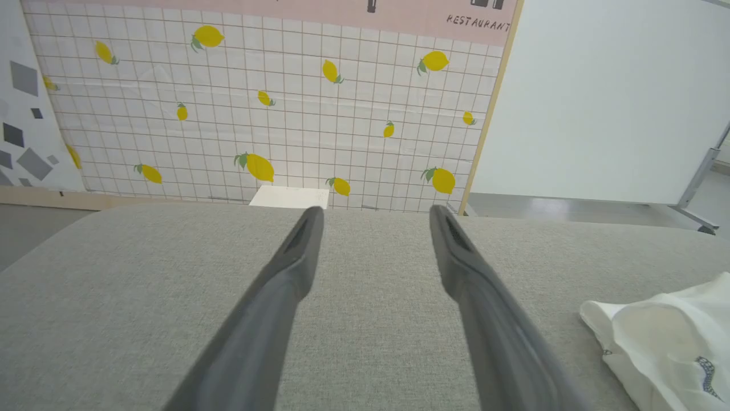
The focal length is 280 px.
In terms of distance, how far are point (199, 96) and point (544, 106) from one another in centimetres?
115.7

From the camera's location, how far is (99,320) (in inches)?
8.62

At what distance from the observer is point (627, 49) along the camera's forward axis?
93.8 centimetres

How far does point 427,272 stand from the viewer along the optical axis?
0.978 feet

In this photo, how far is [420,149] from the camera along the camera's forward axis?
0.883 meters

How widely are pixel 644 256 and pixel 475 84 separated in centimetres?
59.4

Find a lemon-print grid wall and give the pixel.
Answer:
(284,114)

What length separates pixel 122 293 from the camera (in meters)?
0.246

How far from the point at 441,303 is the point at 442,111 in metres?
0.688

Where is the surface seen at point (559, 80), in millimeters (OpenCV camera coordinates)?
(704, -408, 978)

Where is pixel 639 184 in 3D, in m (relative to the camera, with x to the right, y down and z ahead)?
(1.239, -0.046, 1.201)

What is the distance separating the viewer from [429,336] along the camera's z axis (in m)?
0.229

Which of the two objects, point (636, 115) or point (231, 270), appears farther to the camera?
point (636, 115)

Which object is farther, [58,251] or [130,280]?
[58,251]

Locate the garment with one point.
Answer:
(666, 337)

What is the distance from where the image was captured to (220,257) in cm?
30.1

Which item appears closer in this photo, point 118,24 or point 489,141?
point 118,24

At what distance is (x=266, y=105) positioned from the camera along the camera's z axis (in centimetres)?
79.9

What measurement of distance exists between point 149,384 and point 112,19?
2.955ft
